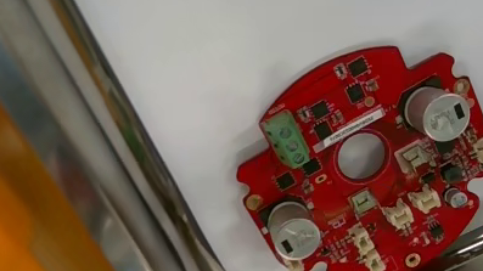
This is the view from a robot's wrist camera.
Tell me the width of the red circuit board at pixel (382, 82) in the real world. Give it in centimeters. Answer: It measures about 9.1 centimeters.
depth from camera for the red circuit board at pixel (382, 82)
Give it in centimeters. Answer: Approximately 16.5 centimeters.
